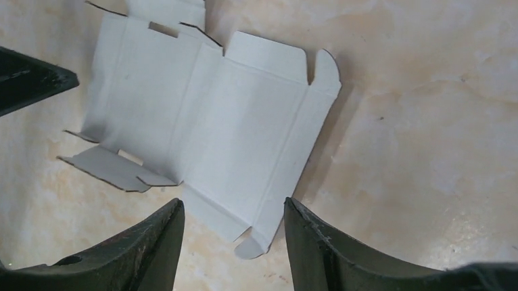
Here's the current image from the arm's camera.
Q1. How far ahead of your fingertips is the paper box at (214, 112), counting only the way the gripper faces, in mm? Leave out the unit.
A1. 111

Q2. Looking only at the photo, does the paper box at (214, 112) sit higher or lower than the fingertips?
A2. higher

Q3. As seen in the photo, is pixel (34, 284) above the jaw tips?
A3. no

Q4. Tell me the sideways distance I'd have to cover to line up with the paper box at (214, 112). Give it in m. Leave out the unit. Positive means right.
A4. -0.018

